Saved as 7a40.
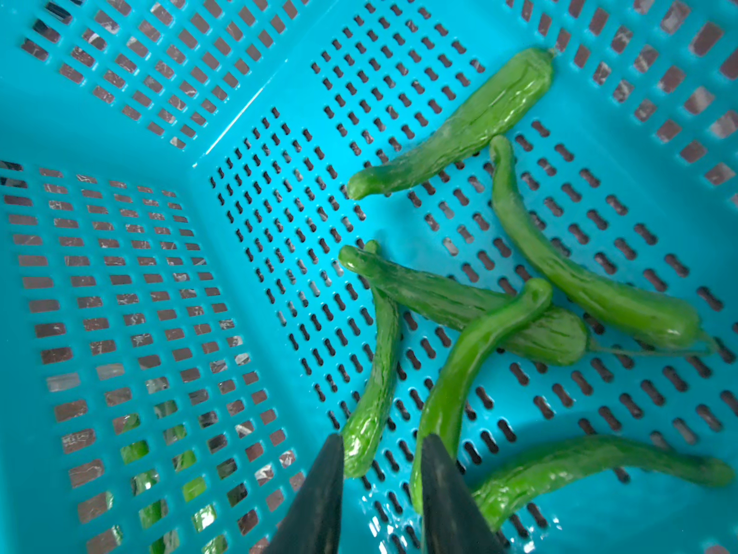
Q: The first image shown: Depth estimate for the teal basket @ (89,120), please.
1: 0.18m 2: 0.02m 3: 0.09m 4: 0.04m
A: 1
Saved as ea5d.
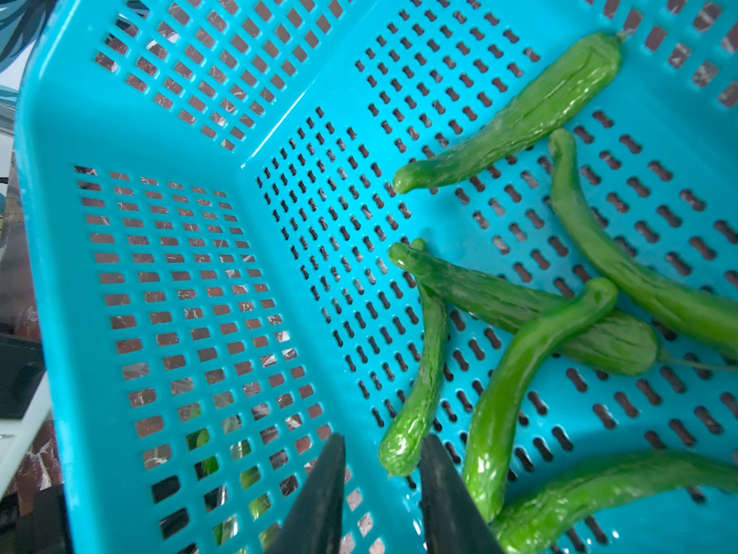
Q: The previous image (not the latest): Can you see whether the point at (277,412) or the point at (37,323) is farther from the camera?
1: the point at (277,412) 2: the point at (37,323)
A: 1
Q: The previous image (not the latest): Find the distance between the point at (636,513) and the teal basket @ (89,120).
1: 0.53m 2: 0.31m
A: 2
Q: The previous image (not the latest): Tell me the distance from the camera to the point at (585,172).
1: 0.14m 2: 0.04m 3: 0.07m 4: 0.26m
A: 1
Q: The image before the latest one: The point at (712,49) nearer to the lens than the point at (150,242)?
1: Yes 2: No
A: 1
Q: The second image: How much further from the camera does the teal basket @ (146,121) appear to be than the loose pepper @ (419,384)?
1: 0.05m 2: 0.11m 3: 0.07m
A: 1
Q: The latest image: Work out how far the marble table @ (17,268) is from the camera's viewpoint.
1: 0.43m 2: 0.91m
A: 1
